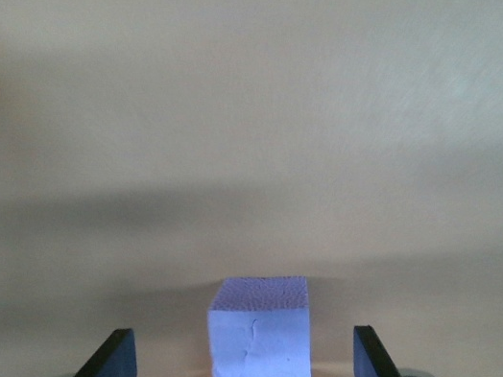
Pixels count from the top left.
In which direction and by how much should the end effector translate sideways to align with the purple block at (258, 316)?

right 0.5 cm

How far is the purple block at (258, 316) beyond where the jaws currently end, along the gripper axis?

5.0 cm

